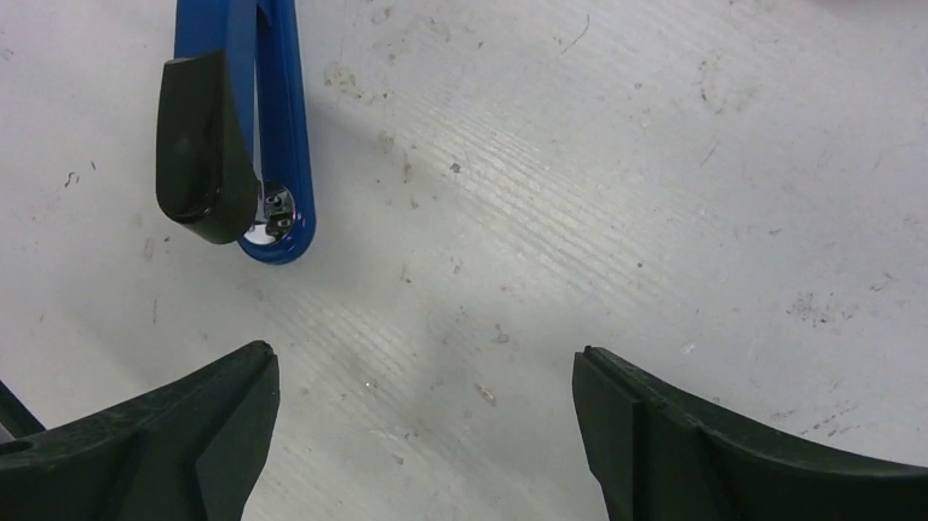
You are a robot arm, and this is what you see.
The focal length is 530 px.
### whats the distance to the blue stapler from the gripper fingers
[a] 12.0 cm
[b] 4.0 cm
[c] 6.9 cm
[d] 2.3 cm
[a]

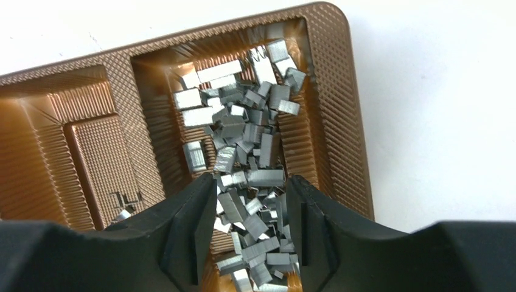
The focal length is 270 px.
### whats the distance to the brown tray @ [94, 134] from the gripper fingers
[a] 13.2 cm
[b] 25.6 cm
[c] 49.3 cm
[a]

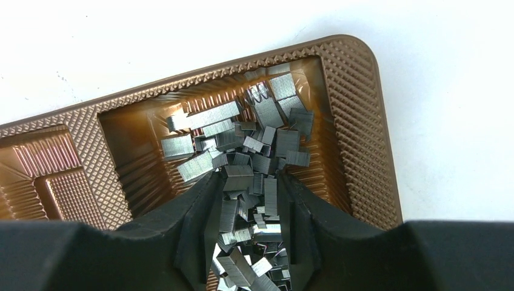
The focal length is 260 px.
### whats the distance to the brown tray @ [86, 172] from the gripper fingers
[a] 8.0 cm
[b] 0.9 cm
[c] 3.9 cm
[d] 1.9 cm
[a]

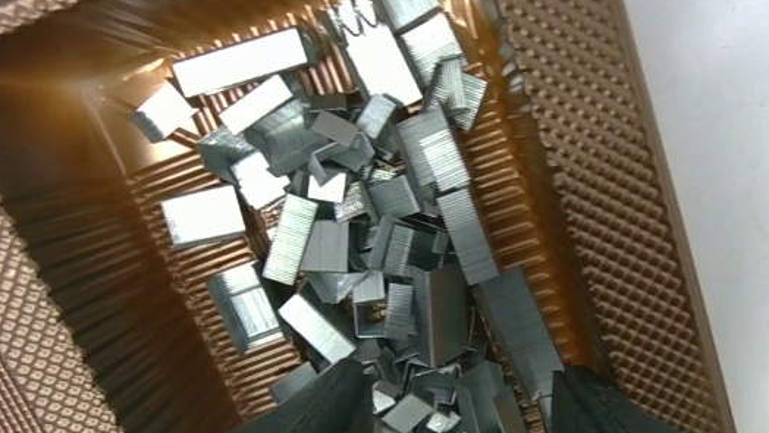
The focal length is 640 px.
### whats the distance to the brown tray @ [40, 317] from the gripper fingers
[a] 5.7 cm
[b] 9.0 cm
[c] 13.9 cm
[d] 21.7 cm
[b]

